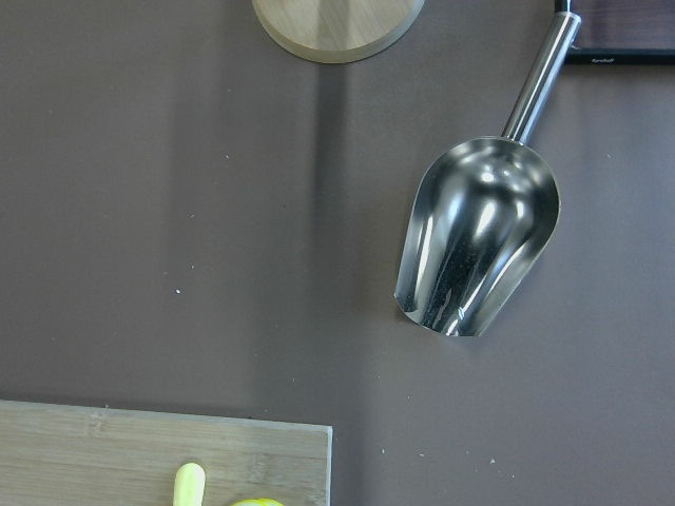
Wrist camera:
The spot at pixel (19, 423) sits 39 cm from the camera.
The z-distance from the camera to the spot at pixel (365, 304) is 39 cm.
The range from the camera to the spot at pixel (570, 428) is 36 cm.
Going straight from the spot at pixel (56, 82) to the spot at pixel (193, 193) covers 17 cm.
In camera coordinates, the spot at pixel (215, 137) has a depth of 41 cm.
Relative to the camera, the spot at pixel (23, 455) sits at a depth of 39 cm.
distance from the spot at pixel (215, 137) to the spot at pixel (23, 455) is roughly 30 cm
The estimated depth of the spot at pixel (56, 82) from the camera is 43 cm.
